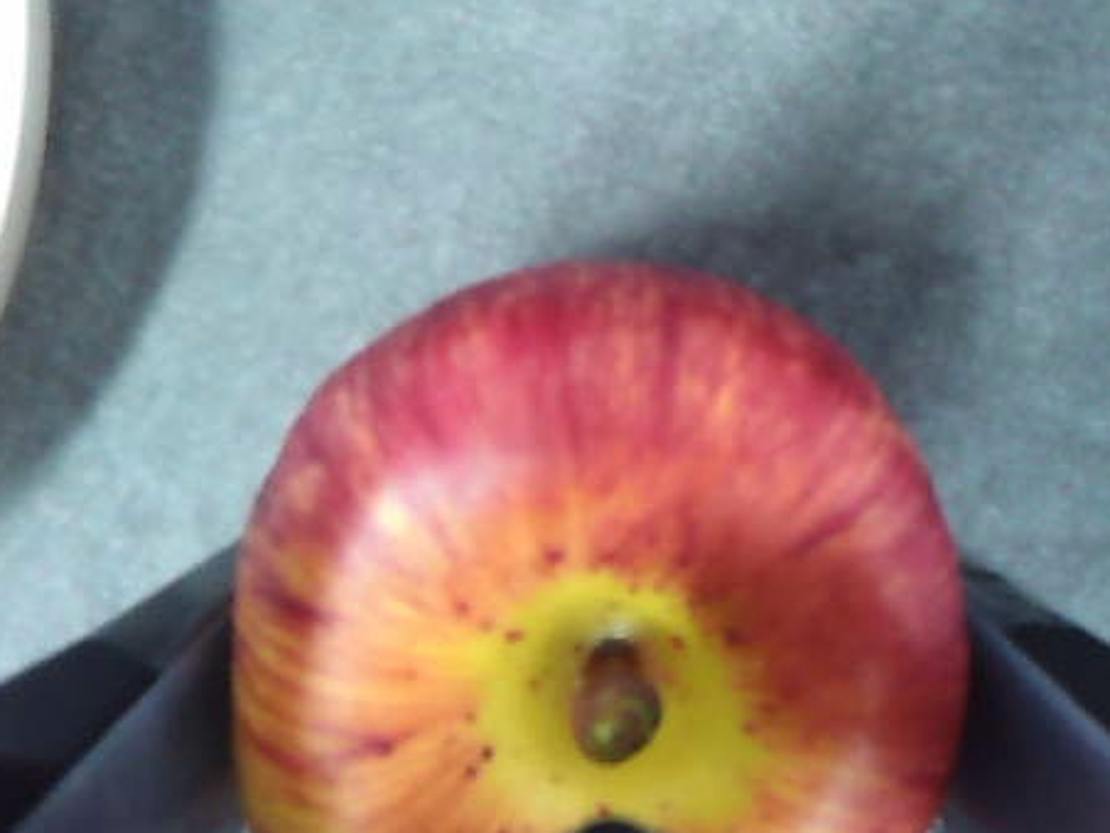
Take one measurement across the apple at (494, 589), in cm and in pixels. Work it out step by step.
Physical span ≈ 6.6 cm
Edges: (239, 589), (961, 589)
Apparent span = 961 - 239 = 722 px
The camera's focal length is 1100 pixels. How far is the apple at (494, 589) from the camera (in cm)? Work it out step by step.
Depth = focal length * physical span / apparent span = 1100 * 6.6 / 722 = 10.1 cm
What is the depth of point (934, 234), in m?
0.150
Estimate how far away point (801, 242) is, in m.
0.152
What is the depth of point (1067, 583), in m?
0.148
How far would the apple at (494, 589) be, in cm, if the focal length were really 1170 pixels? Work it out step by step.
Depth = focal length * physical span / apparent span = 1170 * 6.6 / 722 = 10.7 cm
